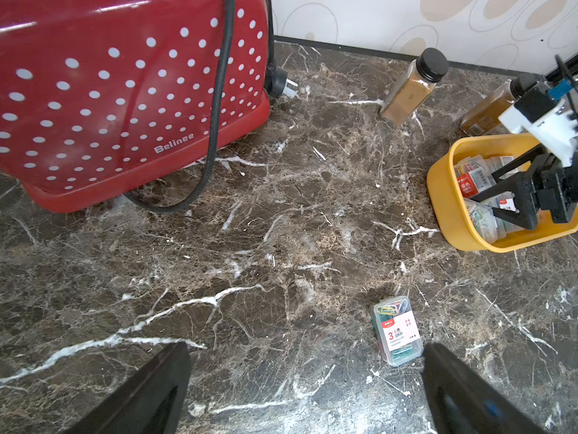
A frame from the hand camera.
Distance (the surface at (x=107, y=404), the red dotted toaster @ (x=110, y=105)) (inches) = 7.7
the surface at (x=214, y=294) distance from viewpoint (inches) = 11.5
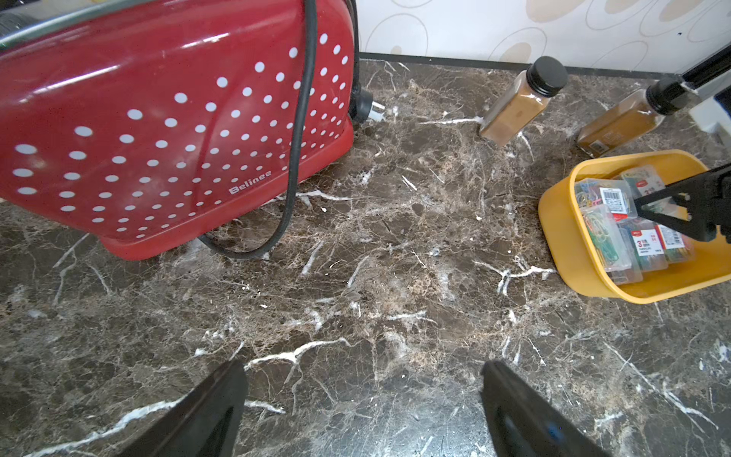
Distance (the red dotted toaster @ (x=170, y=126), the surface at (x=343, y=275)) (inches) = 8.0
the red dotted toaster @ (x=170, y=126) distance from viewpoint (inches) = 6.0
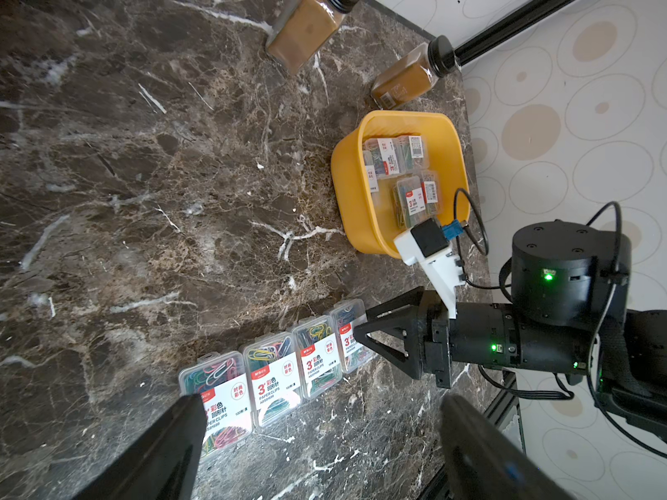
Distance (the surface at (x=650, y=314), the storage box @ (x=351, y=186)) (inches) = 10.8
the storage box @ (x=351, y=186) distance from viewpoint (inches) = 12.7
